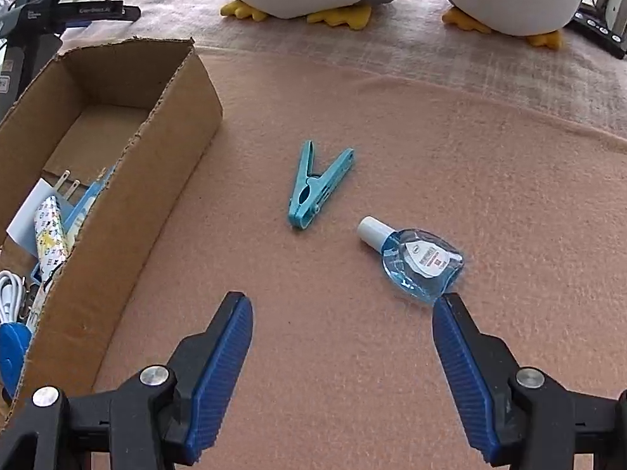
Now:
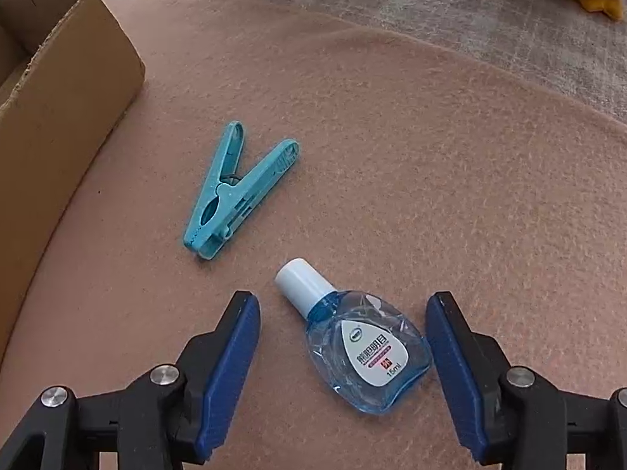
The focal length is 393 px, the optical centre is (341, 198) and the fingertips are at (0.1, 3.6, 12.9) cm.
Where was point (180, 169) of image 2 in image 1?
[269, 175]
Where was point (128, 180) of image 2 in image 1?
[226, 186]
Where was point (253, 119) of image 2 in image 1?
[317, 139]
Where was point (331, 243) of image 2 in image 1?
[385, 209]
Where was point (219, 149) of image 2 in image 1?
[302, 157]
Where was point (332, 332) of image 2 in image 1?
[400, 251]
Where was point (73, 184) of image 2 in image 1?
[178, 192]
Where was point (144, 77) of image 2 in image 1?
[223, 116]
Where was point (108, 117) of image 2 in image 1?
[200, 144]
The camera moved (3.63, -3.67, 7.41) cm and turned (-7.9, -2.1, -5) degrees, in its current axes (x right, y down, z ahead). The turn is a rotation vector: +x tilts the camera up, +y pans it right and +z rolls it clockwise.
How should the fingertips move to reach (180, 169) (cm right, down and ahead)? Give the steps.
In image 1: (269, 175)
Lens distortion: too large to triangulate
Depth by eye ~ 15.7 cm
Right of the camera ~ -6.9 cm
Down from the camera ~ -1.2 cm
From the fingertips = (right, down, depth) - fingertips = (-6.9, -1.2, 15.7) - (0.1, 3.6, 12.9) = (-7.0, -4.8, 2.8) cm
Between the fingers? no
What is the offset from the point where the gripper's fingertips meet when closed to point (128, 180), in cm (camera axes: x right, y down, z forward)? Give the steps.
In image 1: (226, 186)
Lens distortion: too large to triangulate
Depth by eye ~ 15.8 cm
Right of the camera ~ -9.6 cm
Down from the camera ~ -0.8 cm
From the fingertips = (right, down, depth) - fingertips = (-9.6, -0.8, 15.8) - (0.1, 3.6, 12.9) = (-9.7, -4.4, 2.9) cm
Between the fingers? no
